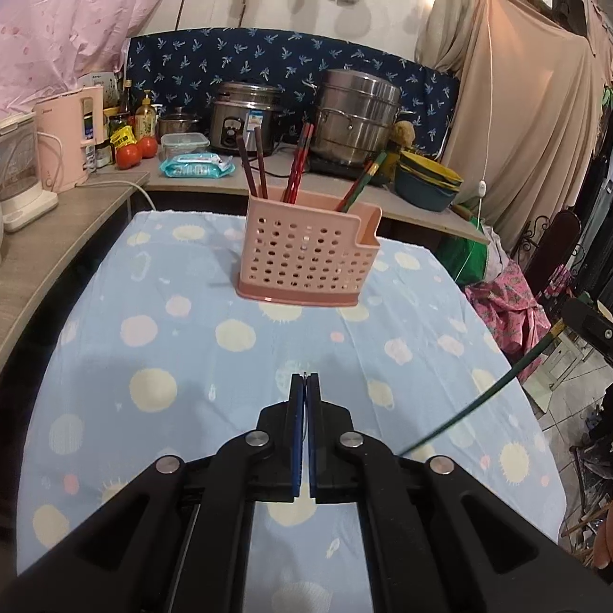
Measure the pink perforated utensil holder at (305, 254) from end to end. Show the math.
Physical size ~ 15.9 cm
Opposite edges: (302, 305), (318, 193)
Size in pixels = sqrt((318 - 302)**2 + (305 - 193)**2) = 113 px
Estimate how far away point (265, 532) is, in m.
0.190
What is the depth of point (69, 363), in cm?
24.8
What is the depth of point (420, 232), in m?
0.913
